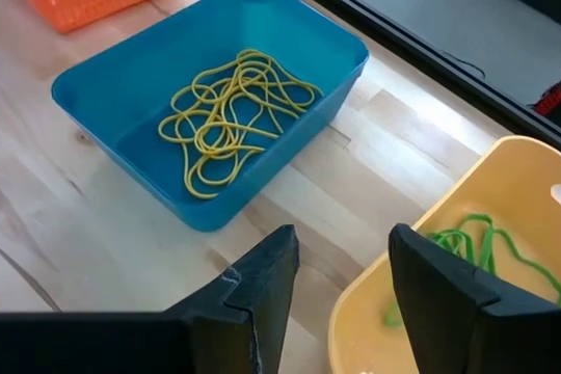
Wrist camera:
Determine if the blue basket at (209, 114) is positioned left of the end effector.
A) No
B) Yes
B
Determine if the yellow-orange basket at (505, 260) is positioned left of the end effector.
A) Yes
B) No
B
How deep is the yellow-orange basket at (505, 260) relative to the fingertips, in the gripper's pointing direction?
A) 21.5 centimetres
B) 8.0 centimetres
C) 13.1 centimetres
C
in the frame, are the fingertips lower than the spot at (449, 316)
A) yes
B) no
B
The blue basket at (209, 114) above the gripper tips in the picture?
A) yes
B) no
A
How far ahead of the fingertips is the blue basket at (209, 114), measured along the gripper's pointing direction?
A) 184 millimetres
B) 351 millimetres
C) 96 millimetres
A
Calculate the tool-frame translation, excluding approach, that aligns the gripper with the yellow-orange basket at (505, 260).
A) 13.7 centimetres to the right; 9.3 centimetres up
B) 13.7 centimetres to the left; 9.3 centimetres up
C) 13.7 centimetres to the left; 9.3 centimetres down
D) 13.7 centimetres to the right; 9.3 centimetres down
D
